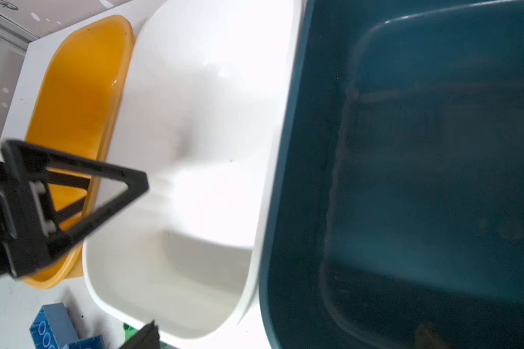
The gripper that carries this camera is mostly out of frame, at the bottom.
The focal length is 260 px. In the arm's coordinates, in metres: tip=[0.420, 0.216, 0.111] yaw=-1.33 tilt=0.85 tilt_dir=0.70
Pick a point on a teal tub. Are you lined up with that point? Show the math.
Teal tub: pixel (295, 162)
Where the gripper would land if it went straight down: (345, 303)
Error right in the image ≈ -0.008 m
Error up in the image ≈ 0.075 m
Image right, in the arm's axes = (cos(yaw), sin(yaw)) = (cos(-1.33), sin(-1.33)) = (0.238, -0.971)
Image up, in the arm's axes = (-sin(yaw), cos(yaw)) = (0.971, 0.238)
Move = error right × image right + error up × image up = -0.008 × (0.238, -0.971) + 0.075 × (0.971, 0.238) = (0.071, 0.026) m
Target = tip + move = (0.420, 0.216) + (0.071, 0.026) = (0.491, 0.242) m
Length of the move = √(0.071² + 0.026²) = 0.076 m
Lined up (within 0.02 m)? 0.076 ≥ 0.02, so no
